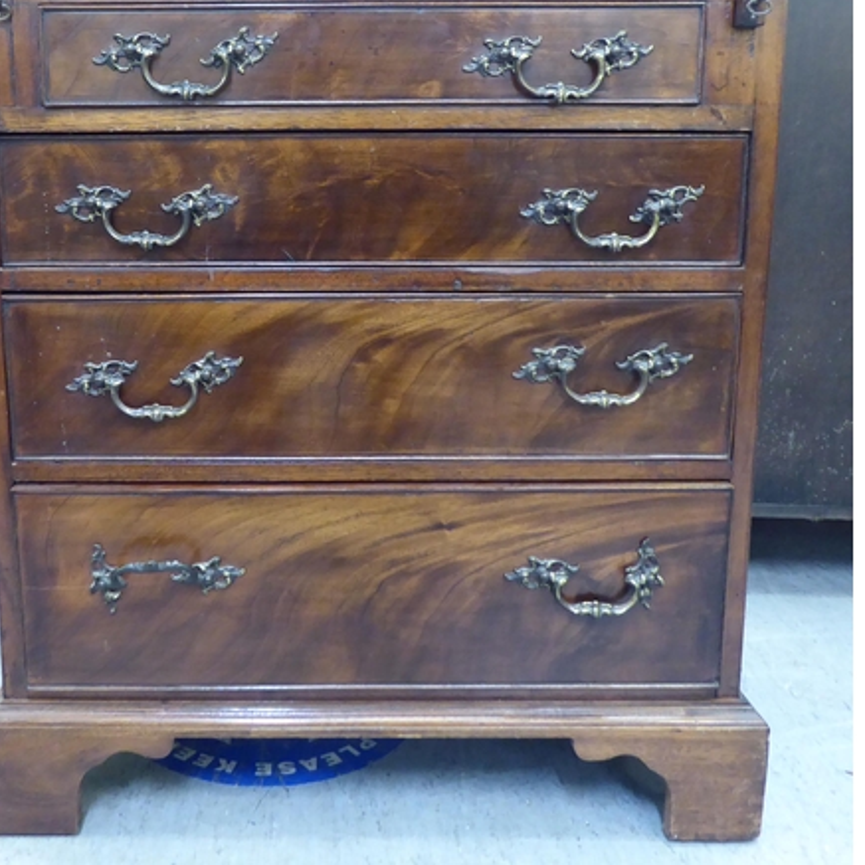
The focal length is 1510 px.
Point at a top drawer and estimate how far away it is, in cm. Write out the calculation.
Location: (373, 56)
Opposite edges: (46, 56), (699, 56)
Span in the image = 699 - 46 = 653 px
Actual span ≈ 52.3 cm
Distance = focal length * actual span / span in the image = 1510 * 52.3 / 653 = 120.9 cm
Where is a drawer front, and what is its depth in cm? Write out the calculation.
Location: (371, 198)
Opposite edges: (2, 198), (739, 198)
Span in the image = 739 - 2 = 737 px
Actual span ≈ 59.9 cm
Distance = focal length * actual span / span in the image = 1510 * 59.9 / 737 = 122.7 cm
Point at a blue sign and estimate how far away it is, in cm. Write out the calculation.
Location: (274, 759)
Opposite edges: (159, 763), (400, 743)
Span in the image = sqrt((400 - 159)^2 + (763 - 743)^2) = 242 px
Actual span ≈ 22.8 cm
Distance = focal length * actual span / span in the image = 1510 * 22.8 / 242 = 142.3 cm
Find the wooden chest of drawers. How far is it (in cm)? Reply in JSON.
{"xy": [375, 333], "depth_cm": 124.6}
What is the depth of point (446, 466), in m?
1.268
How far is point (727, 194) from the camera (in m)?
1.227
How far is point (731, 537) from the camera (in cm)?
127.5
